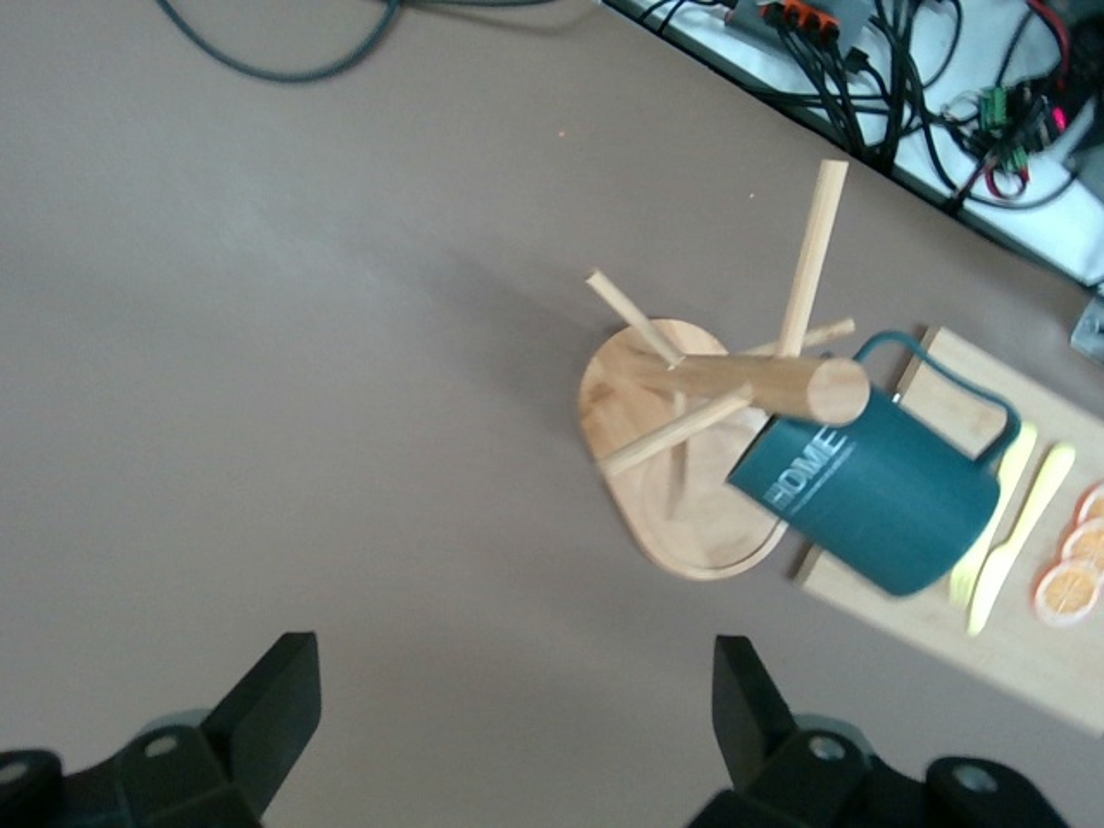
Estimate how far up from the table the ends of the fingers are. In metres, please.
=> 0.359 m.
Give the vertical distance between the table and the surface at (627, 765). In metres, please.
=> 0.000 m.
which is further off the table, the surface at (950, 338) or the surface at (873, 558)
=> The surface at (873, 558).
